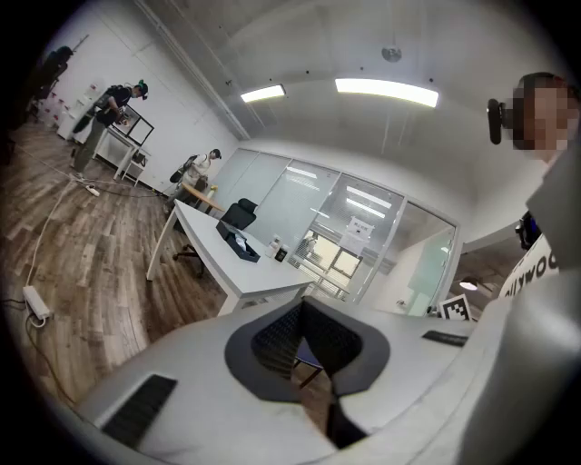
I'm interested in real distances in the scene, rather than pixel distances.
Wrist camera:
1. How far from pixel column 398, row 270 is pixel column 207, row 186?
Taking depth into account, pixel column 207, row 186 and pixel column 398, row 270 are 4.69 m apart.
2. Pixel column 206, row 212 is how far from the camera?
Pixel column 206, row 212 has a depth from the camera of 2.29 m.
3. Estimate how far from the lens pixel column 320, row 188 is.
The distance between the camera and pixel column 320, row 188 comes out to 2.26 m.
